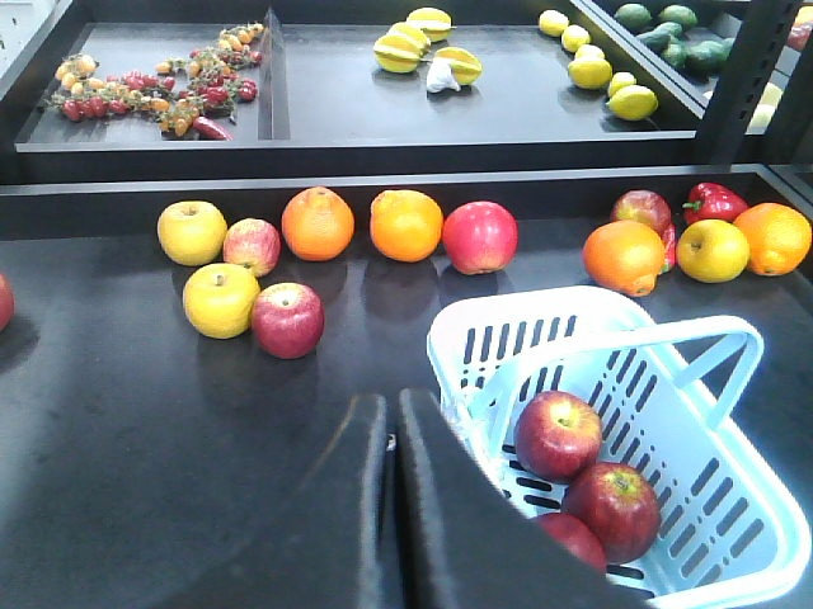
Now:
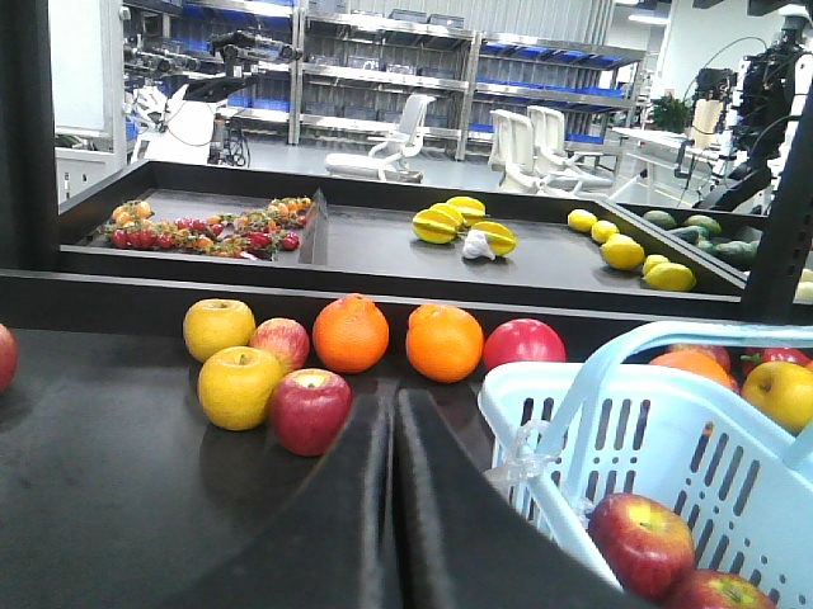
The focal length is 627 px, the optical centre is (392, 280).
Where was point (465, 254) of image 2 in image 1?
[429, 88]
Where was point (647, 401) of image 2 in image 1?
[574, 316]
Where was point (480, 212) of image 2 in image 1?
[446, 25]
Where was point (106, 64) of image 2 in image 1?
out of view
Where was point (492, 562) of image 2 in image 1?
on the gripper
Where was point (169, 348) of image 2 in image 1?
[148, 248]
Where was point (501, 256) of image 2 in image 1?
[467, 85]
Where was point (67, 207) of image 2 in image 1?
[9, 84]
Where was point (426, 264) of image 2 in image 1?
[389, 106]
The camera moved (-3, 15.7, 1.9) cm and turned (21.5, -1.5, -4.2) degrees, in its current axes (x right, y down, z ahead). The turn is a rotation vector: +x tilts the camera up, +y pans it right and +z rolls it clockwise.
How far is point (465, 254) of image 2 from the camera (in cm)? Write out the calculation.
In image 1: (429, 88)
Lens distortion: small
With the camera's turn undone = (429, 88) rotated by (-21.5, 1.5, 4.2) degrees = (449, 332)
Parallax in y = 332 - 254 = 78 px
Pixels from centre = 332 - 280 = 52 px
Depth = (focal length · move down - pixels from centre · move ahead) / parallax = (627 · 15.7 - 52 · 1.9) / 78 = (9843.9 - 98.8) / 78 = 9745.1 / 78 = 124.9 cm
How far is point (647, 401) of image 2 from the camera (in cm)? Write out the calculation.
In image 1: (574, 316)
Lens distortion: small
With the camera's turn undone = (574, 316) rotated by (-21.5, 1.5, 4.2) degrees = (599, 587)
Parallax in y = 587 - 401 = 186 px
Pixels from centre = 587 - 280 = 307 px
Depth = (focal length · move down - pixels from centre · move ahead) / parallax = (627 · 15.7 - 307 · 1.9) / 186 = (9843.9 - 583.3) / 186 = 9260.6 / 186 = 49.8 cm
